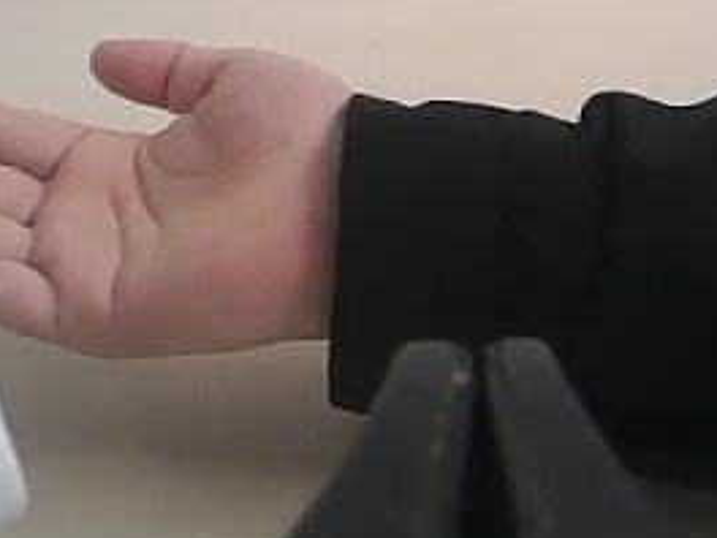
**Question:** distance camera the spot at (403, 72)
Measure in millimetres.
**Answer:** Its depth is about 564 mm.

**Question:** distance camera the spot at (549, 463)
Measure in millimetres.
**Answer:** Its depth is about 96 mm.

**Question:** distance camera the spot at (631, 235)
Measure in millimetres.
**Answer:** Its depth is about 313 mm.

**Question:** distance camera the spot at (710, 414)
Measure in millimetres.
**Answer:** Its depth is about 318 mm.

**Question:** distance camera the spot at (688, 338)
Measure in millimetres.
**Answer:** Its depth is about 310 mm.

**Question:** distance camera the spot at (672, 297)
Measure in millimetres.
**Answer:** Its depth is about 310 mm.

